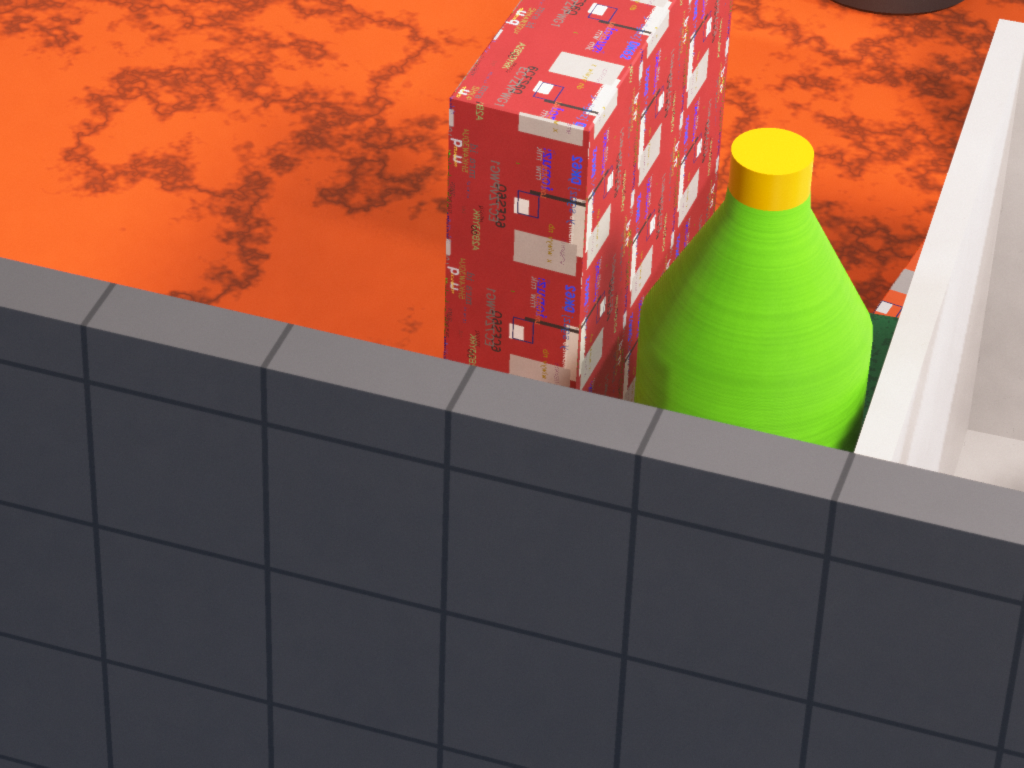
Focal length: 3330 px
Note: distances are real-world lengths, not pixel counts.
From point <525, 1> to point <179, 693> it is 1.5 ft.
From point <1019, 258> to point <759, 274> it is 1.1 ft.
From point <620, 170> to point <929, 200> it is 1.5 ft.
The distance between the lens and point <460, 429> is 2.8 ft.
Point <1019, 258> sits 4.9 ft from the camera.
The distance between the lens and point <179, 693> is 3.1 ft.
